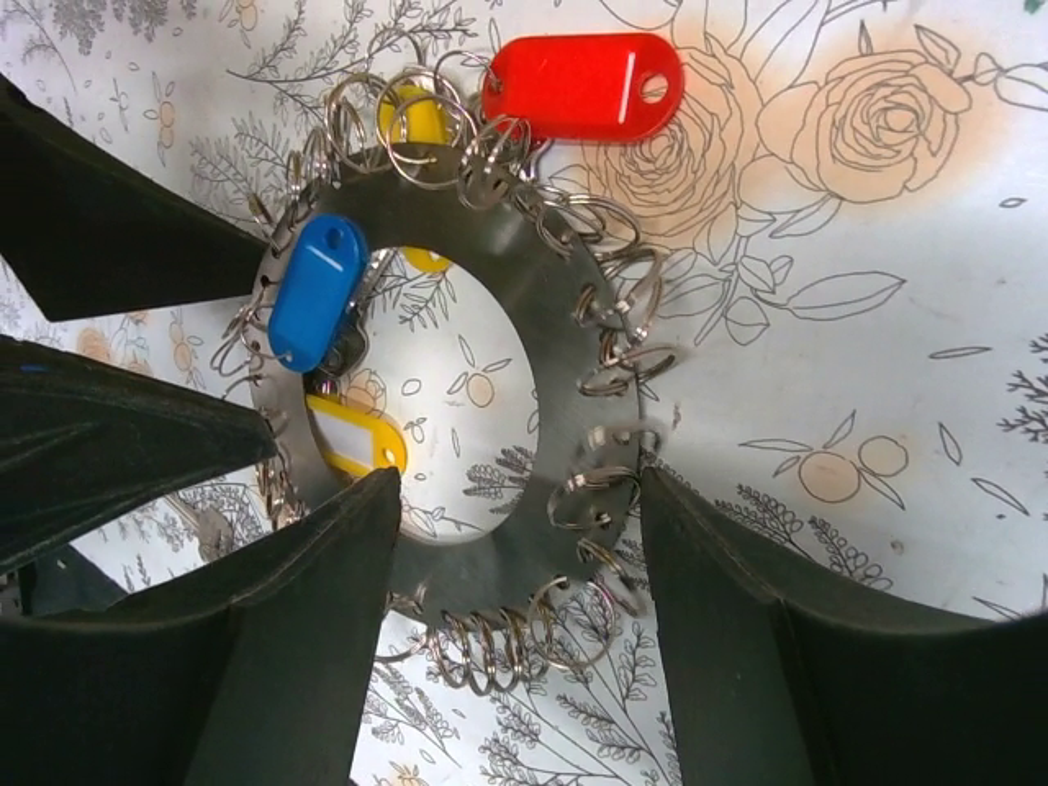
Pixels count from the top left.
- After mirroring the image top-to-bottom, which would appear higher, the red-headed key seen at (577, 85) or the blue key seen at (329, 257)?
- the blue key
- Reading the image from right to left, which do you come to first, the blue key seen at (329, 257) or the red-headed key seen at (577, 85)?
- the red-headed key
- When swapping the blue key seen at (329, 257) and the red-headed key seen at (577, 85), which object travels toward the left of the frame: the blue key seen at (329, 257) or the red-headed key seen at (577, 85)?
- the red-headed key
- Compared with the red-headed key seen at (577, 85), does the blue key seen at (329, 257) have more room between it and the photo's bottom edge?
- no
